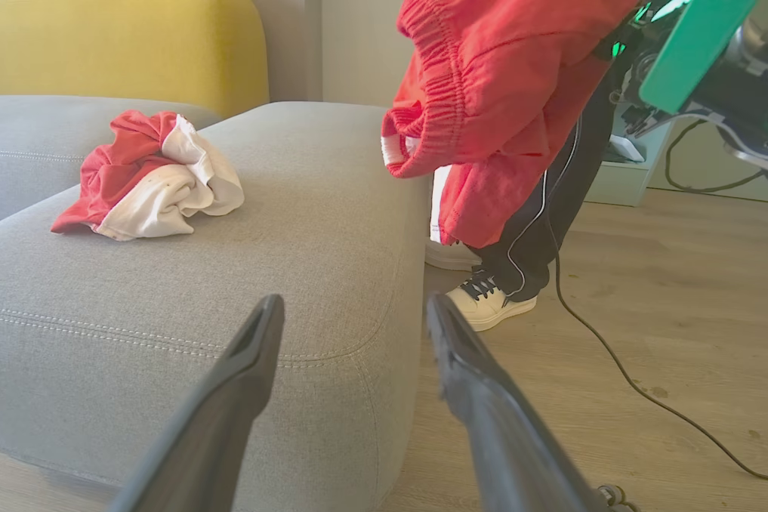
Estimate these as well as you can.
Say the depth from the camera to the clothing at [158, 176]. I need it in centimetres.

39.0

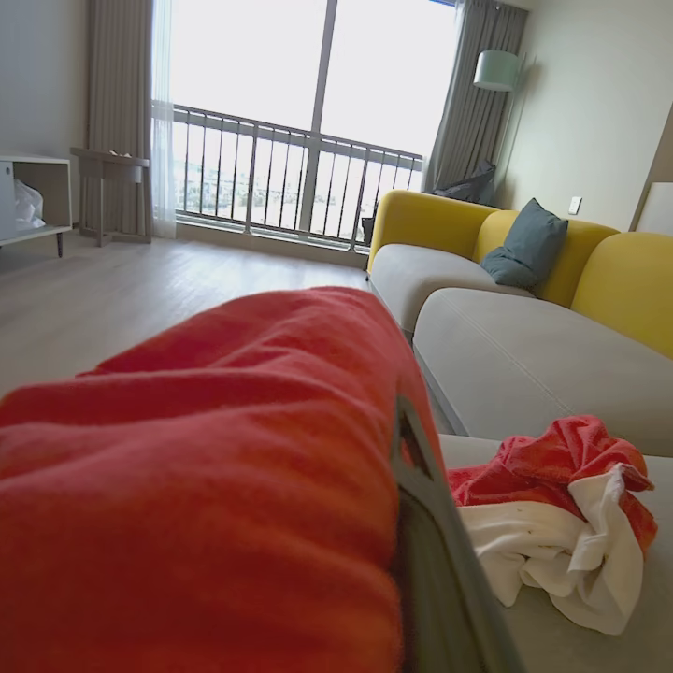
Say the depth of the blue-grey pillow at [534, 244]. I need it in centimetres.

187.1

